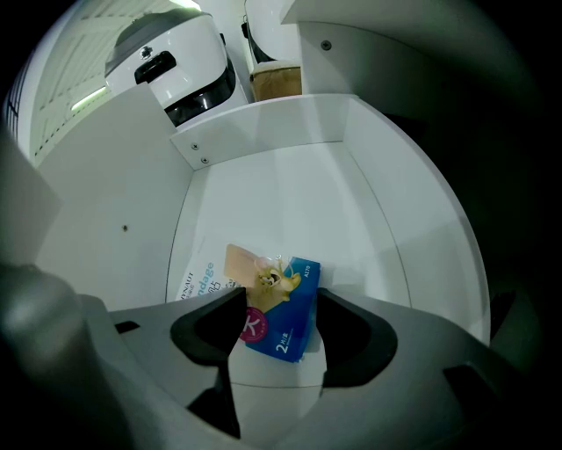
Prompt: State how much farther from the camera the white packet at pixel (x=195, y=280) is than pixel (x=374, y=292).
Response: 0.031 m

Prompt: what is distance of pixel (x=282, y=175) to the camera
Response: 0.180 m

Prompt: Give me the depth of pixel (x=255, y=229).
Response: 0.152 m

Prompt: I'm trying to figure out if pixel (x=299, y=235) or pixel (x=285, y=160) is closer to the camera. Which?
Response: Pixel (x=299, y=235)

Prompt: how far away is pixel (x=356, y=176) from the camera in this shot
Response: 0.162 m

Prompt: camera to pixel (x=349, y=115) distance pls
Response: 0.147 m

